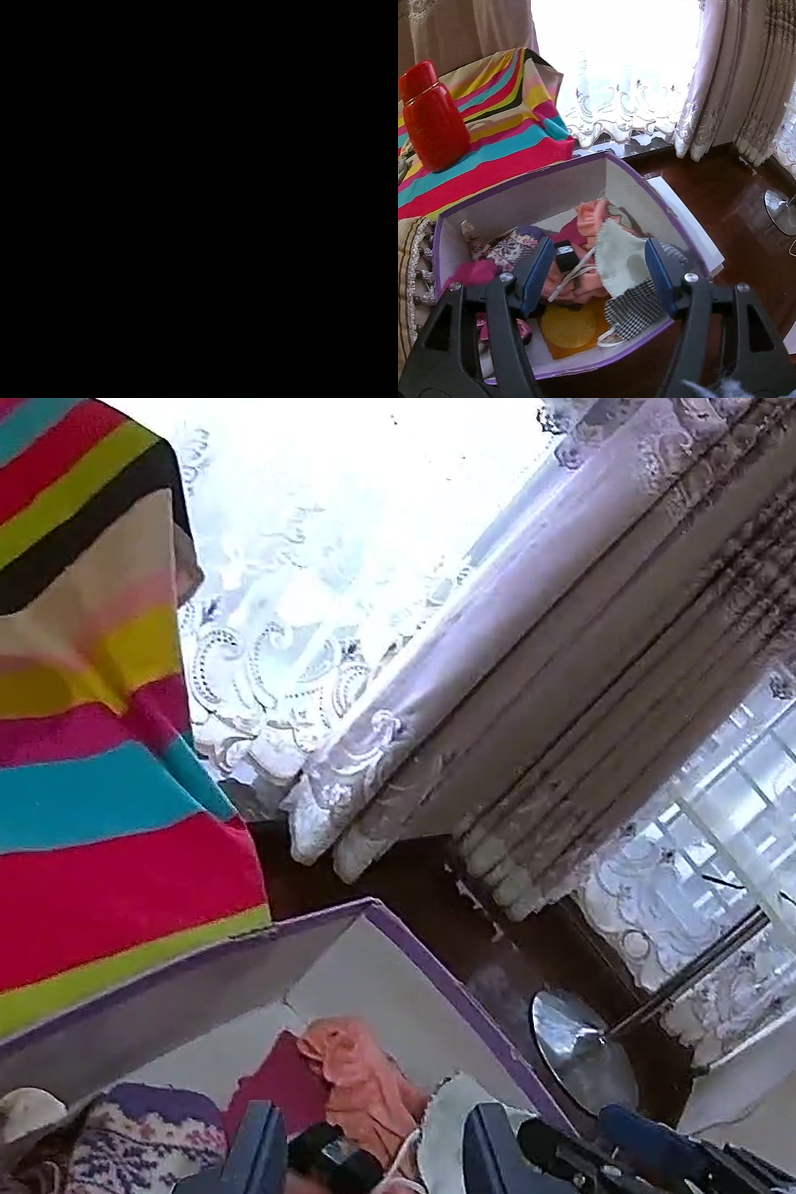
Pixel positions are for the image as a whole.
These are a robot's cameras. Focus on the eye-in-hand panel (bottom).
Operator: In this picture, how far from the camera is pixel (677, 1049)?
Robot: 176.3 cm or so.
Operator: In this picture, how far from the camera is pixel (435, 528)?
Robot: 115.5 cm or so.
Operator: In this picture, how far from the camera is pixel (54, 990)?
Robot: 23.5 cm or so.
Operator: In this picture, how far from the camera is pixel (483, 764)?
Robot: 159.4 cm or so.
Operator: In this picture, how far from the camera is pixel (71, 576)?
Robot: 41.0 cm or so.
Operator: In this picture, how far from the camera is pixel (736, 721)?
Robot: 165.3 cm or so.
